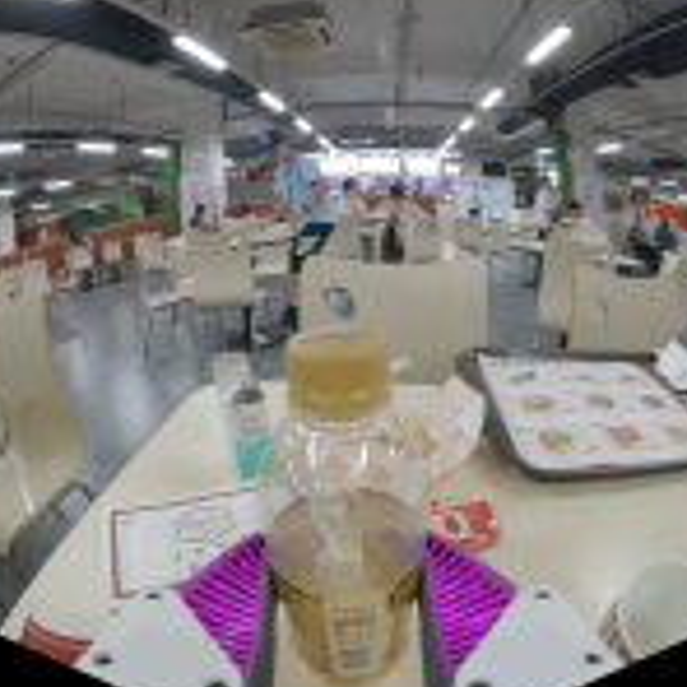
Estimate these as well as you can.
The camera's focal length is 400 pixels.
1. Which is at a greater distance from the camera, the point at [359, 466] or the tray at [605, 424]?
The farther one is the tray at [605, 424].
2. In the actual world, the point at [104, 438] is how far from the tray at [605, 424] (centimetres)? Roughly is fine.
Best guess: 219 cm.
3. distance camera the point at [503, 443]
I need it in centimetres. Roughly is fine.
The depth is 33 cm.
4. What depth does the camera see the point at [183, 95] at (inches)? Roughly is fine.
Around 209 in.
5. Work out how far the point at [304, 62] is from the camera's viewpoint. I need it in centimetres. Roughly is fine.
I'd estimate 490 cm.
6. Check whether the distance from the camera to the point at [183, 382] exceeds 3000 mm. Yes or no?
no
